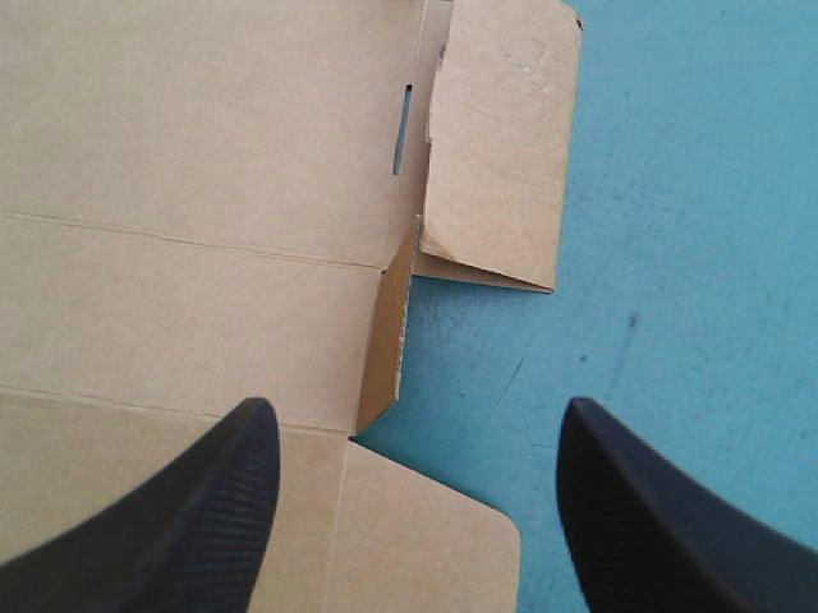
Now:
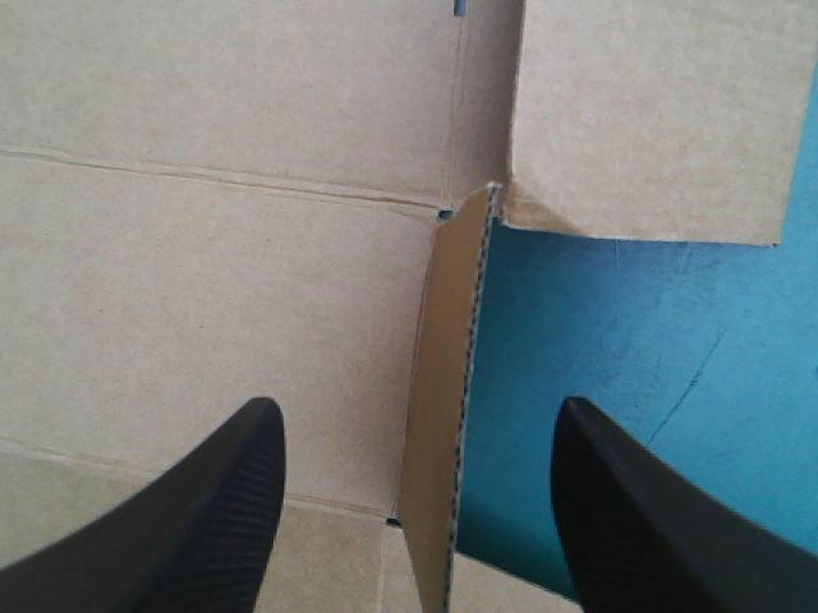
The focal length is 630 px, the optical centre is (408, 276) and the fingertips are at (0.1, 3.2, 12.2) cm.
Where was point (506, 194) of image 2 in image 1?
[421, 234]
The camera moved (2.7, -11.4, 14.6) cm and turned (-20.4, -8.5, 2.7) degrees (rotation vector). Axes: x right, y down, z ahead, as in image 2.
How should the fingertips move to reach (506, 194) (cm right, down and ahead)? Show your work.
Match in image 1: (421, 234)
Lens distortion: small
Without the rotation = (421, 234) rotated by (20.4, 8.5, -2.7) degrees = (514, -13)
Shift in y = -13 - 194 = -207 px
Pixels from centre = -13 - 276 = -289 px
Depth = (focal length · move down - pixels from centre · move ahead) / shift = (630 · (-11.4) - (-289) · 14.6) / (-207) = (-7182 - (-4219.4)) / (-207) = -2962.6 / (-207) = 14.3 cm
Right of the camera = (x - centre x) · depth / focal length = (506 - 408) · 14.3 / 630 = 2.2 cm
Down from the camera = (y - centre y) · depth / focal length = (194 - 276) · 14.3 / 630 = -1.9 cm
Offset = (right, down, depth) - fingertips = (2.2, -1.9, 14.3) - (0.1, 3.2, 12.2) = (2.1, -5.1, 2.1) cm
If I closed now, would that point be between the fingertips? no
